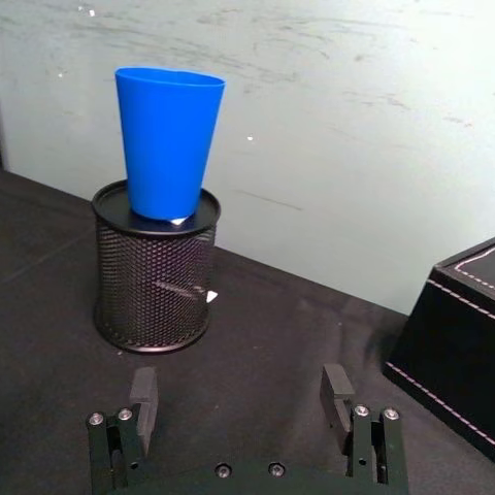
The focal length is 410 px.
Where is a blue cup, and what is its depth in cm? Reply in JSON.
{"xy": [167, 107], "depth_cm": 20.8}
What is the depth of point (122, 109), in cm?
22.5
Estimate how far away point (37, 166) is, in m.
0.891
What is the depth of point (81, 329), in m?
0.298
